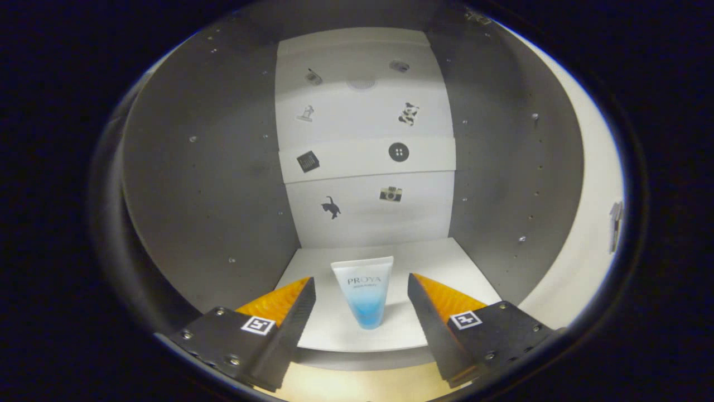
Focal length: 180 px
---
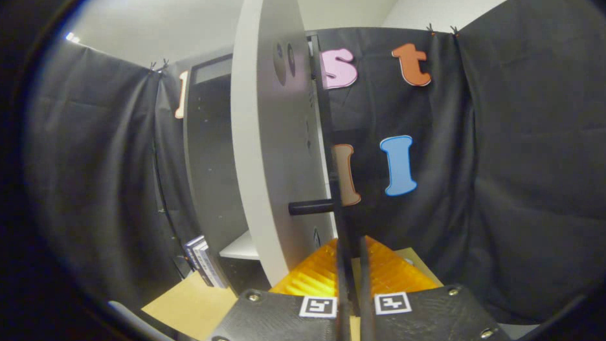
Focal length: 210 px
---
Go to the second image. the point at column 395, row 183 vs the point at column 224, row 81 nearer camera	The point at column 224, row 81.
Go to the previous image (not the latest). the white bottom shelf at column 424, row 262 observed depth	30 cm.
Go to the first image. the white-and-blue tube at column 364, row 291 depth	14 cm.
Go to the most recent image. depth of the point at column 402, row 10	112 cm.
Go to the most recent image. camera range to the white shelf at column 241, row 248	58 cm.
